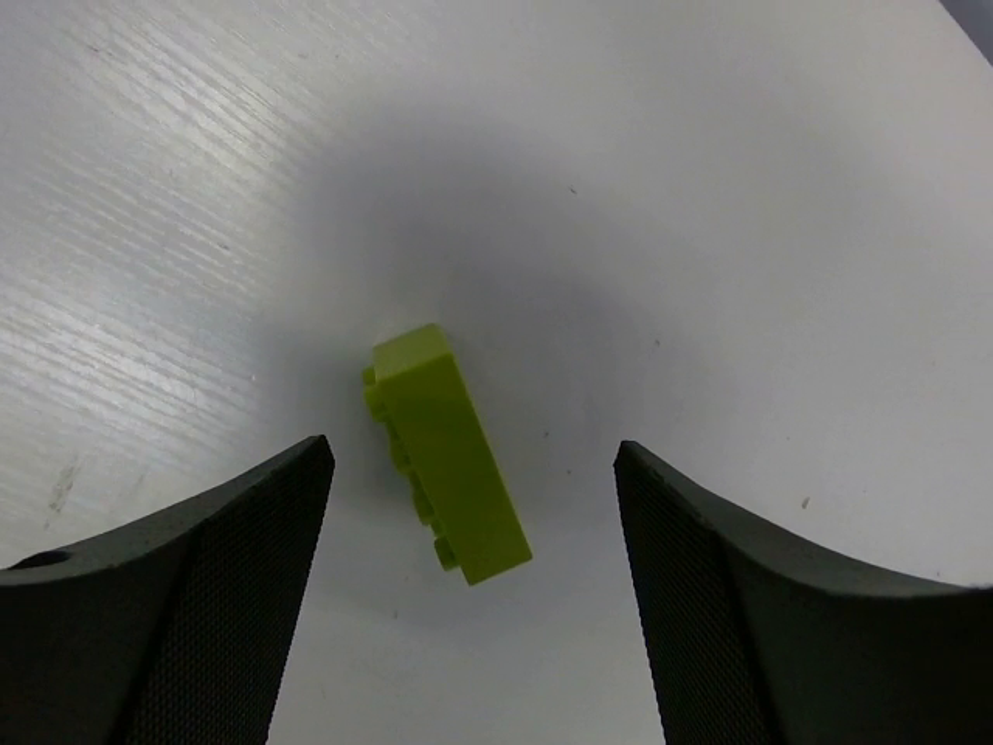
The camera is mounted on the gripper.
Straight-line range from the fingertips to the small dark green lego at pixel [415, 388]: 2 cm.
